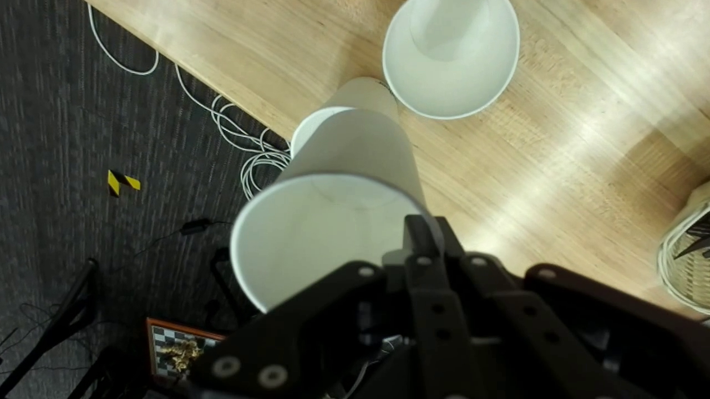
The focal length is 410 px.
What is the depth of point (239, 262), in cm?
15.5
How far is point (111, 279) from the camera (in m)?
2.214
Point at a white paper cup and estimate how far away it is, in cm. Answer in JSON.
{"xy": [445, 89], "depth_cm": 28.0}
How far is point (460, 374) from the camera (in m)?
0.073
